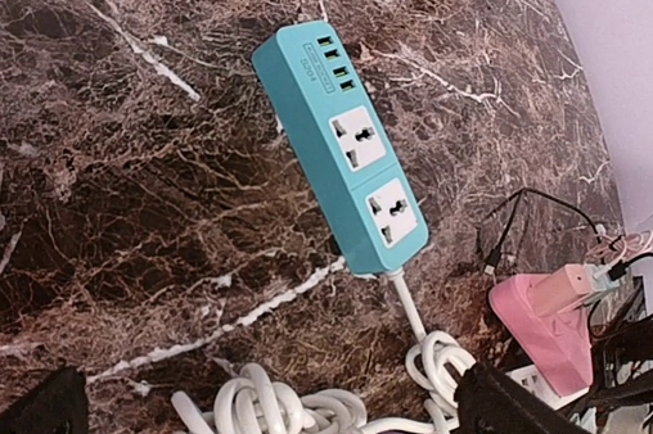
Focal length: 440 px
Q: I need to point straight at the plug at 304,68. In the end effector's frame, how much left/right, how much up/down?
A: 0.017 m to the right / 0.035 m up
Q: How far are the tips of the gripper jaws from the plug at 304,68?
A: Approximately 0.194 m
